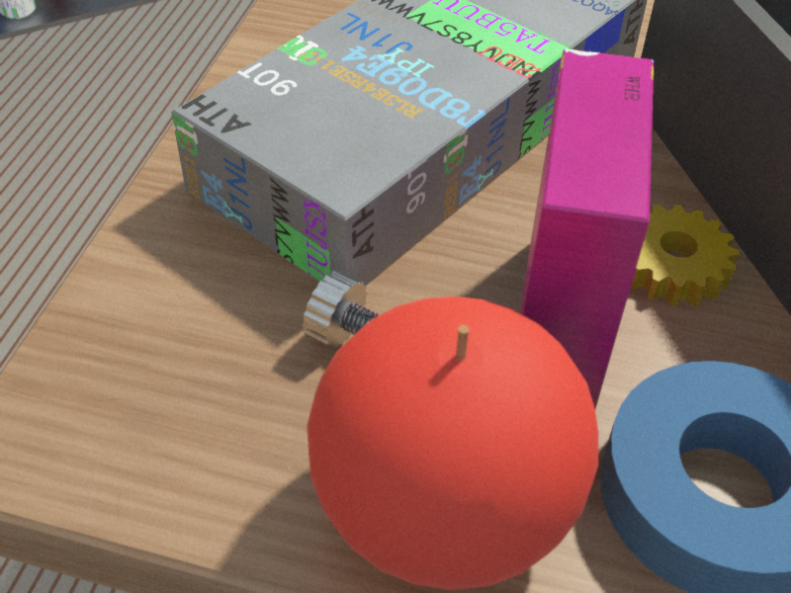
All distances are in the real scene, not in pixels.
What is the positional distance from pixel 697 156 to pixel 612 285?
135 millimetres

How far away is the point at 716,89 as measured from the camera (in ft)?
1.189

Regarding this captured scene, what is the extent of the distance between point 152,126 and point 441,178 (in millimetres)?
1469

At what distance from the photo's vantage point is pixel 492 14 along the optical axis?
0.398 meters

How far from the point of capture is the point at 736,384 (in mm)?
301

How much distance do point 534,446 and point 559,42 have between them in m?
0.204

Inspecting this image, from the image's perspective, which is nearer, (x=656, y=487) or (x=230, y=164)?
(x=656, y=487)

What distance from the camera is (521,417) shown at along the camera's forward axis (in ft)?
0.767

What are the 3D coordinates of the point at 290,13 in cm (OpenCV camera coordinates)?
(-4.9, -13.2, 46.6)

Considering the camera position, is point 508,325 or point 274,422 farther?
point 274,422

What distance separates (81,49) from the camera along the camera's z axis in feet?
6.170

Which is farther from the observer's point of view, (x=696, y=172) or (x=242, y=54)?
(x=242, y=54)

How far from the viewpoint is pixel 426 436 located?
0.757 feet

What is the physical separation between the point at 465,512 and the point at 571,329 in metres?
0.080

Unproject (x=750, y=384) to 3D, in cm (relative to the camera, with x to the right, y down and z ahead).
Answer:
(10.7, 2.7, 30.1)

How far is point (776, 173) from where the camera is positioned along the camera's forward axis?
33.7 centimetres

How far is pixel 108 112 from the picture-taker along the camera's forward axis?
1757 mm
